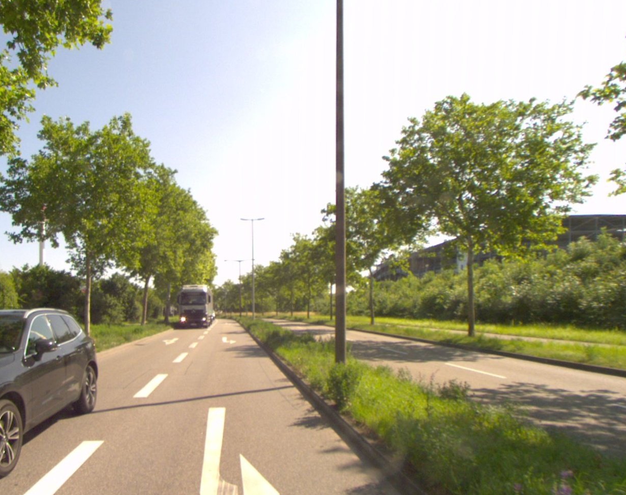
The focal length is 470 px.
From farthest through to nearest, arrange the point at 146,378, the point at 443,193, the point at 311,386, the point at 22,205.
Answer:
the point at 443,193 → the point at 22,205 → the point at 146,378 → the point at 311,386

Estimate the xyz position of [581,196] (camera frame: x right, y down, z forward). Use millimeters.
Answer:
(10828, -1865, 23111)

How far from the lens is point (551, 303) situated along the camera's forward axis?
36819mm

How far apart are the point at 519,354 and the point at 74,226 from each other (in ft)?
55.3

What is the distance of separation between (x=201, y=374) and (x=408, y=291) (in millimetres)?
56337

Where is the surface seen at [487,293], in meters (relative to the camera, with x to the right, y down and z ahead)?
(14.47, 4.33, 44.90)

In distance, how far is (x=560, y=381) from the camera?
40.2 ft

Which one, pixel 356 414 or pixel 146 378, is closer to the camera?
pixel 356 414

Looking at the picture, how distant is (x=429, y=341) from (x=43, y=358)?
68.3ft

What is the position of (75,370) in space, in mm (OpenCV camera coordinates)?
(-3371, 1720, 5905)

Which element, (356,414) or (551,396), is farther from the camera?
(551,396)

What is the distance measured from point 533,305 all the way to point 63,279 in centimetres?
3482

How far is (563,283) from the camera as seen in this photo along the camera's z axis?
38680mm

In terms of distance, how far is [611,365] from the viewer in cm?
1380

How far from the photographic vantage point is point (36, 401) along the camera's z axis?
14.7 feet

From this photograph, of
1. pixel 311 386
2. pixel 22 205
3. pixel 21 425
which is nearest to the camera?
pixel 21 425

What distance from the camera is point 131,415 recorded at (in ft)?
22.3

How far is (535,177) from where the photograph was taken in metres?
23.8

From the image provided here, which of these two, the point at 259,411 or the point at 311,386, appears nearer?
the point at 259,411

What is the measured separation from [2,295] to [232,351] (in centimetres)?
1460

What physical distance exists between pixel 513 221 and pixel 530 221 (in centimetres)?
65

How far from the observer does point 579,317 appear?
33781 mm

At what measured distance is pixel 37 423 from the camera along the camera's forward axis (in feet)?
14.7
